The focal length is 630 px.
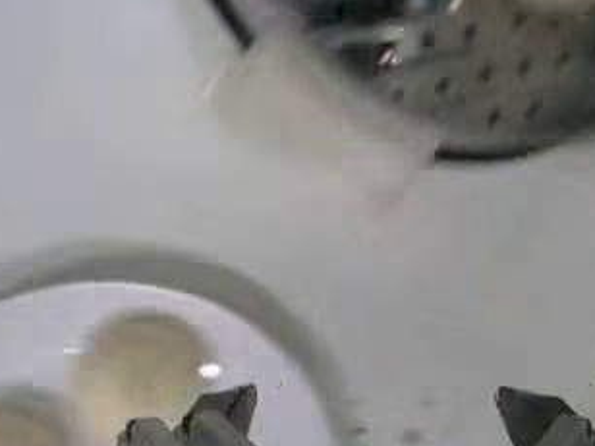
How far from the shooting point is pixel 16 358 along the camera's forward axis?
1.313 feet

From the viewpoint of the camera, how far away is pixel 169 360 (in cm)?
41.9

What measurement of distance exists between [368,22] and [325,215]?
170mm

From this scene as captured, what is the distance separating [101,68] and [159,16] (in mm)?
52

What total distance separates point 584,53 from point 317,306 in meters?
0.240

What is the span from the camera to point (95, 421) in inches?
16.37

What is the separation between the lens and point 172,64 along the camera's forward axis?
17.21 inches

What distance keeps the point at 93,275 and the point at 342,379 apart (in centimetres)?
18.7

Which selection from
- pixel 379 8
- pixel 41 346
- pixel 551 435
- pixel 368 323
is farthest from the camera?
pixel 368 323

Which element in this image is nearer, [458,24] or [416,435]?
[458,24]

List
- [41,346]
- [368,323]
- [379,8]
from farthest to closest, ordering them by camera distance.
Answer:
[368,323] → [41,346] → [379,8]

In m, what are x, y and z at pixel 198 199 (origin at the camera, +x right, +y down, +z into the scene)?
(-0.067, -0.015, 0.438)

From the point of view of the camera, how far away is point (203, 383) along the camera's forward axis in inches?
16.73

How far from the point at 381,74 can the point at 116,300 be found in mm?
216

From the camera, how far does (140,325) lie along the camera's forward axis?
0.411 m

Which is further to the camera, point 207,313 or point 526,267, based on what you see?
point 526,267

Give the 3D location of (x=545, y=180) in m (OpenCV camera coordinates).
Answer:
(0.198, -0.034, 0.491)

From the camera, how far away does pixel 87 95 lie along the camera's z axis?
0.426 meters

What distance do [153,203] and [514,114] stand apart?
239 mm

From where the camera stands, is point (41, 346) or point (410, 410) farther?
point (410, 410)

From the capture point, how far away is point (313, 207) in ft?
1.488

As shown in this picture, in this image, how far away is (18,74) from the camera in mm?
419

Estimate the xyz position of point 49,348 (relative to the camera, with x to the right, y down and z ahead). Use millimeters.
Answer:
(-154, 79, 405)
